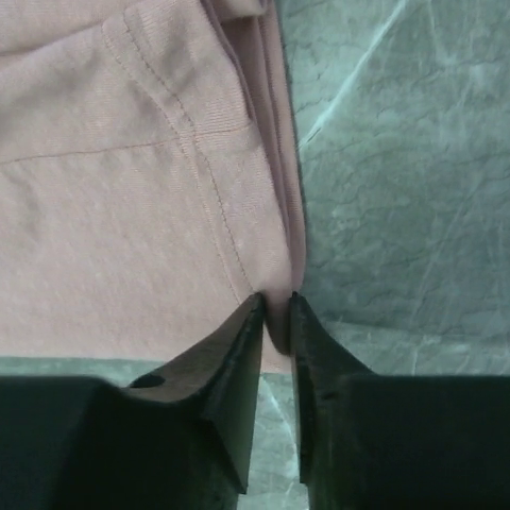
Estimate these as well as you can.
**Question:** Is the fingertip distance to the fabric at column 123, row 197 shorter than 0.1 m? Reply YES or NO.
**Answer:** YES

